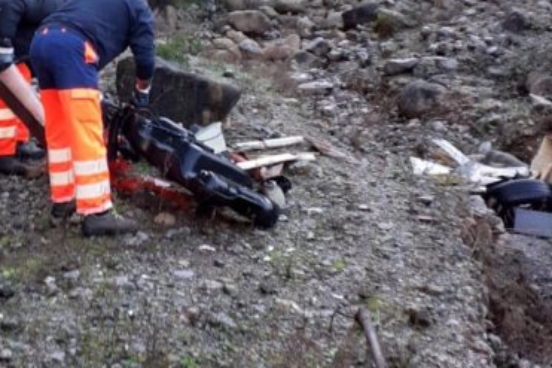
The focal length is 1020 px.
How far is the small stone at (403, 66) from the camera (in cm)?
1096.9
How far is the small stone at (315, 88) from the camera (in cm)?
1051.6
